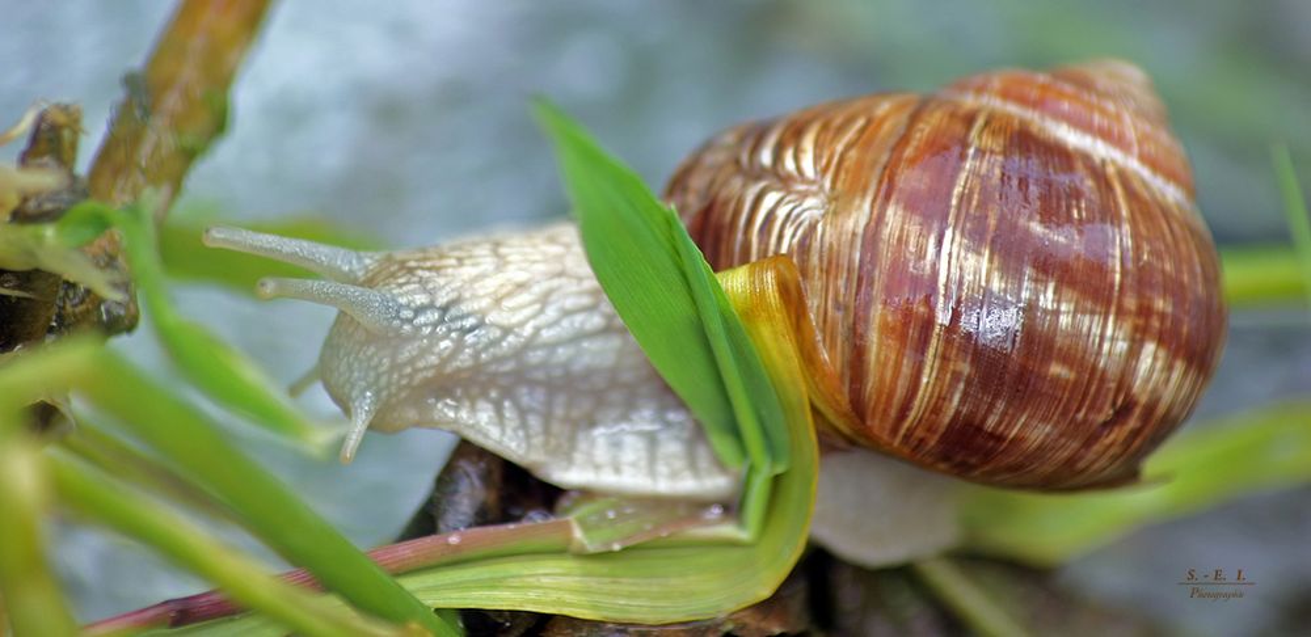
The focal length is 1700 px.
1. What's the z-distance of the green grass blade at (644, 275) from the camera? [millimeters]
It's 124 millimeters away.
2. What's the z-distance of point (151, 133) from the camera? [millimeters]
It's 143 millimeters away.
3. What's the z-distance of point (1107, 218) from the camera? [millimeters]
It's 133 millimeters away.
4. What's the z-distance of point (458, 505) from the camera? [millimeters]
It's 137 millimeters away.
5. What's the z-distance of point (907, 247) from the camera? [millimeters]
It's 131 millimeters away.
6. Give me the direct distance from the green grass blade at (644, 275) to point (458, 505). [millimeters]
Best guess: 27 millimeters.
